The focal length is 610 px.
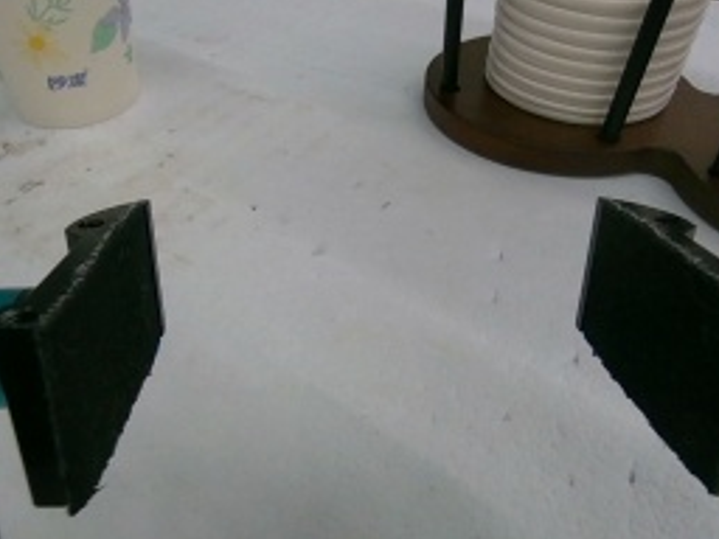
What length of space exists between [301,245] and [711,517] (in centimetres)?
12.5

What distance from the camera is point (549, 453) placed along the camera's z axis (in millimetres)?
141

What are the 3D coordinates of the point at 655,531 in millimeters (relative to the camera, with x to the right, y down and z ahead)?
(61, 54, 129)

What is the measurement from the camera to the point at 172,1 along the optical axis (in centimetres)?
34.9

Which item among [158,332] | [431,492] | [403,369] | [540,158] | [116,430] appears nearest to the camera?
[116,430]

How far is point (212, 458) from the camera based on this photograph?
0.444 ft

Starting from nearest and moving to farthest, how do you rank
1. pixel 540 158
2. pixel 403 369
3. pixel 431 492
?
pixel 431 492 < pixel 403 369 < pixel 540 158

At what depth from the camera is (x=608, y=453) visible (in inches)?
5.57

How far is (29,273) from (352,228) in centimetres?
10.0

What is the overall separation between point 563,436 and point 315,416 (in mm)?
58

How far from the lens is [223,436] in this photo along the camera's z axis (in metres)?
0.139

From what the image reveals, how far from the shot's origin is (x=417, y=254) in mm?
190

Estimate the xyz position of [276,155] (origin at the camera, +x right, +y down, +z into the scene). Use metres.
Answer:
(-0.032, -0.043, 0.229)

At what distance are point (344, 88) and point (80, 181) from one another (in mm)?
120

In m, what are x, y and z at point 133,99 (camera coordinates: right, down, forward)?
(-0.097, -0.073, 0.255)

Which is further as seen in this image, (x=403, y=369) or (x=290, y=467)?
(x=403, y=369)

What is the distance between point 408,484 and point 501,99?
0.162m

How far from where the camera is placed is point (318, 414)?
0.146m

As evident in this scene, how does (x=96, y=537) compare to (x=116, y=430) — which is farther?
(x=96, y=537)

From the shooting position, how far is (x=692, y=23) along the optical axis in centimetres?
21.0

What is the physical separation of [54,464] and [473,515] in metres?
0.088

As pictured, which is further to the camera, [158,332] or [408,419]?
[408,419]

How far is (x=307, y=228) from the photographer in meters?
0.197
